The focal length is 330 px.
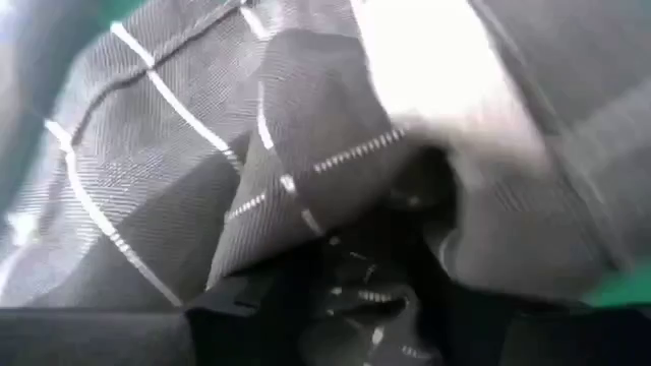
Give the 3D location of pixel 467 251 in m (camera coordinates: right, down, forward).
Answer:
(0.034, 0.016, 0.080)

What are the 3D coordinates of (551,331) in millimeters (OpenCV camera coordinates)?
(33, 21, 48)

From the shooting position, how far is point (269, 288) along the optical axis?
2.59 inches

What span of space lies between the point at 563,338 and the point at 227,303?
0.053 m

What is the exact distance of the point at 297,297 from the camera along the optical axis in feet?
0.286

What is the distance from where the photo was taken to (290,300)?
0.077m

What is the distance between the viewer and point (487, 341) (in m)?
0.064

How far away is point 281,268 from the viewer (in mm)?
74

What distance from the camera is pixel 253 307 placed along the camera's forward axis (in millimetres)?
58

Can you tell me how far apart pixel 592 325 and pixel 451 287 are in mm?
38

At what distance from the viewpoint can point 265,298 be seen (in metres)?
0.062

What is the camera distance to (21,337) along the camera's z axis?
36 millimetres

